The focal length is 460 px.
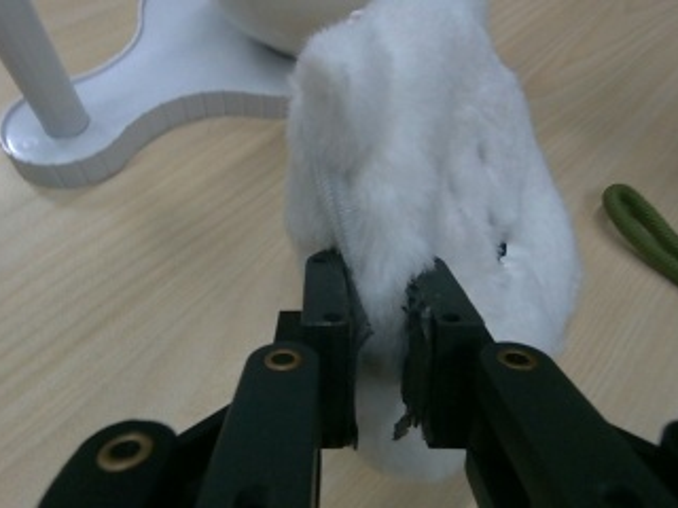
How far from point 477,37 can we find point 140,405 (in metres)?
0.156

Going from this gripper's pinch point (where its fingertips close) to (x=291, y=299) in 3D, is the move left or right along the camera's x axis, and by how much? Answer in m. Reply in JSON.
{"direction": "left", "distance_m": 0.028}

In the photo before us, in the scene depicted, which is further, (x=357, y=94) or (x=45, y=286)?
(x=45, y=286)

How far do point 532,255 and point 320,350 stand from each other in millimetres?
95

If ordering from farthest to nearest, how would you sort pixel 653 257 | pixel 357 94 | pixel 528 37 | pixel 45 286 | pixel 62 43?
pixel 528 37 > pixel 62 43 > pixel 653 257 > pixel 45 286 > pixel 357 94

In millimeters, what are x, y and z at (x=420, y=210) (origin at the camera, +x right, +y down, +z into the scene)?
(17, -9, 96)

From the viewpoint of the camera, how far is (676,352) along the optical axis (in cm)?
18.6

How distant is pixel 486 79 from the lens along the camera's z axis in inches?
4.89

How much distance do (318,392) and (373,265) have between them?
0.118ft

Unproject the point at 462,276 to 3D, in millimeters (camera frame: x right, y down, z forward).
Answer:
(30, 5, 111)

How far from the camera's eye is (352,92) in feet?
0.294

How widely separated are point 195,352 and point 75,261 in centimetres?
6.7

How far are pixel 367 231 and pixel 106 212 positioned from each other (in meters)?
0.153

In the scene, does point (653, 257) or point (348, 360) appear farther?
point (653, 257)

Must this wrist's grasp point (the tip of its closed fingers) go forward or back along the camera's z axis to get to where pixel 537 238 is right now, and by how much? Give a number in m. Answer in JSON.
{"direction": "forward", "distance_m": 0.036}

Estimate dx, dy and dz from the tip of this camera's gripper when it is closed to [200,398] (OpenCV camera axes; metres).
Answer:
(-0.058, 0.045, 0.048)

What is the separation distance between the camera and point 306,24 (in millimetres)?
207

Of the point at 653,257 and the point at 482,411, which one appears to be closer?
the point at 482,411

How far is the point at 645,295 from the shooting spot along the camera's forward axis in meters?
0.200

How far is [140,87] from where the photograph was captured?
0.735ft

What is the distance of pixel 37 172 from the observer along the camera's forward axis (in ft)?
0.652

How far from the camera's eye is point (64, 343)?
0.168 metres

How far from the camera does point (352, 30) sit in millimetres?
97

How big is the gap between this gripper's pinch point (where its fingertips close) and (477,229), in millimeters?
30

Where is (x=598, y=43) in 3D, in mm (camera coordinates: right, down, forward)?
(168, -136, 296)

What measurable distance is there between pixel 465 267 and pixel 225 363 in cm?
9.9

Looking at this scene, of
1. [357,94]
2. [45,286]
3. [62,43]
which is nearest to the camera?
[357,94]
